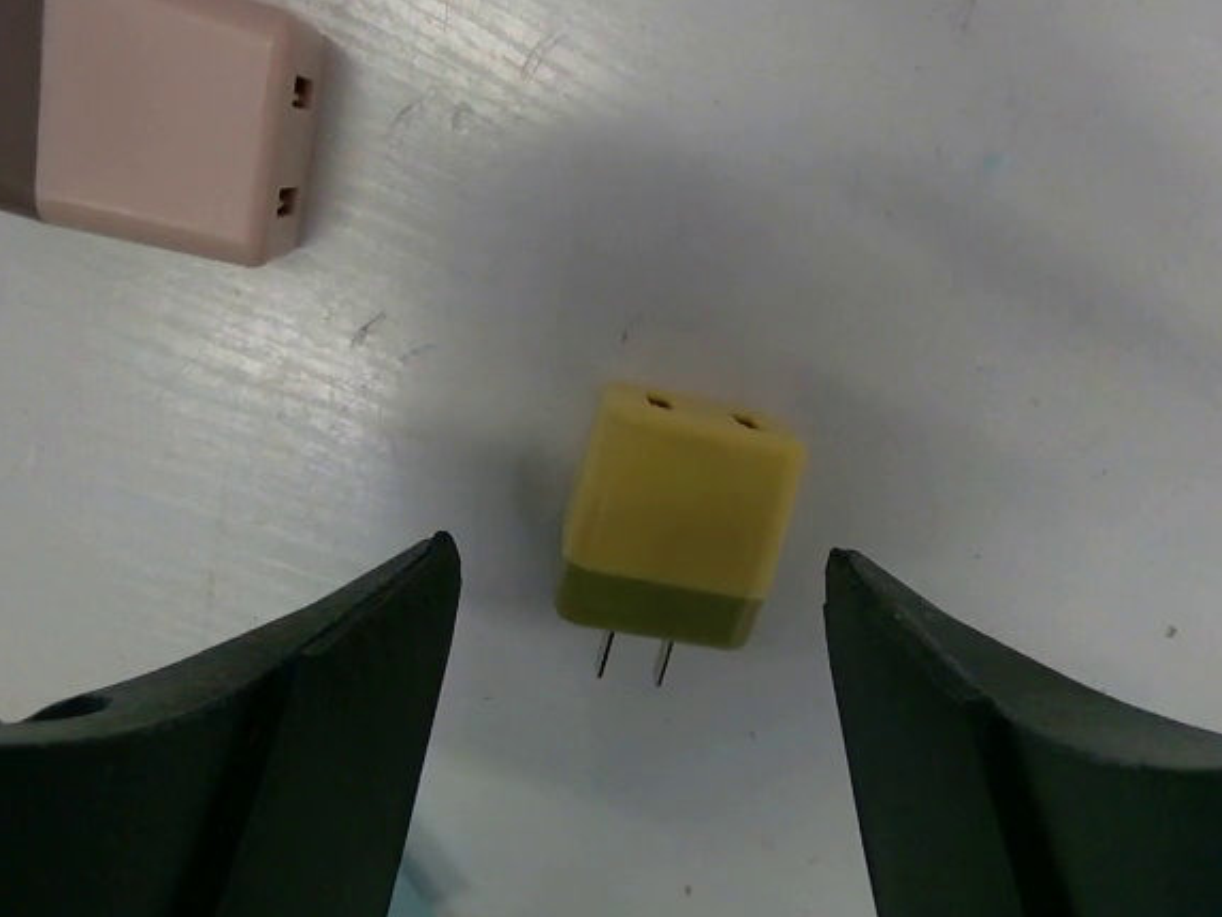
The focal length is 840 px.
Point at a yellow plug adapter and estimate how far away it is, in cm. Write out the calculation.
Position in the image: (683, 500)
Edge pixels: (567, 514), (776, 568)
Apparent size = sqrt((776 - 567)^2 + (568 - 514)^2) = 216 px
Actual size: about 4.1 cm
Distance = focal length * actual size / apparent size = 840 * 4.1 / 216 = 15.9 cm
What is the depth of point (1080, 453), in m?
0.192
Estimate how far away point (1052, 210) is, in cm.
17.2
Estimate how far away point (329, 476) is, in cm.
17.0
